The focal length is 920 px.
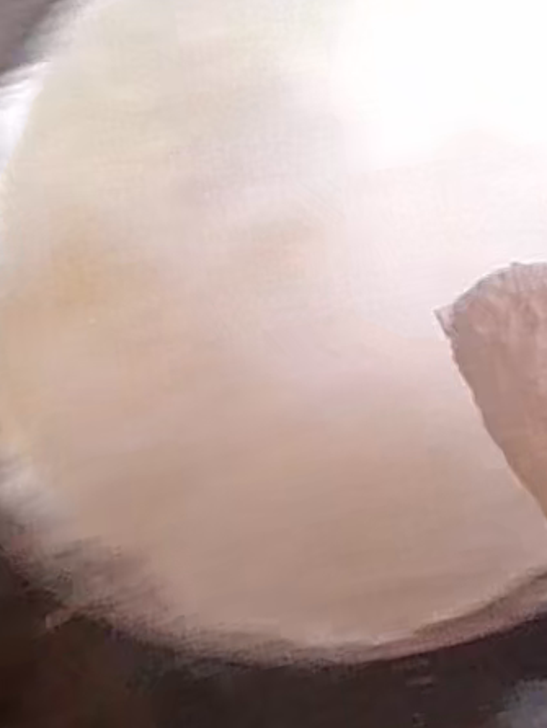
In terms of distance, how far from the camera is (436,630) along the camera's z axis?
57.2cm

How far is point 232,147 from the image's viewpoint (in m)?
0.631

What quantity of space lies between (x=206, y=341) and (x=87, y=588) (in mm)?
172

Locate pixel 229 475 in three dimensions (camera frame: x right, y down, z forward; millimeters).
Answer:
(-26, 69, 599)

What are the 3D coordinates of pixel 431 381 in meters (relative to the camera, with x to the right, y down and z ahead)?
(0.104, 0.010, 0.592)

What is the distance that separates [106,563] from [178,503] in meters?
0.059

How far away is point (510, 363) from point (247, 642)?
0.244 m

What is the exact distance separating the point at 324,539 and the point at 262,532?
0.128ft

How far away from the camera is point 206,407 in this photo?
60.6 centimetres

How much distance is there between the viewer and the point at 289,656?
580 millimetres

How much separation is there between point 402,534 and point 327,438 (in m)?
0.076

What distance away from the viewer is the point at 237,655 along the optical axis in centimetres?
58.9

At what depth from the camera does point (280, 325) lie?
23.74 inches

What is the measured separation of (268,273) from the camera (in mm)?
608

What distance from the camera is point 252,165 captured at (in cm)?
62.4

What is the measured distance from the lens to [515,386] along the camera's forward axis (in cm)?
47.3

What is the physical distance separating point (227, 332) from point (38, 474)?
15.2 cm

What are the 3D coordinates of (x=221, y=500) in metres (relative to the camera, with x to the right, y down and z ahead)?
(-0.031, 0.084, 0.599)
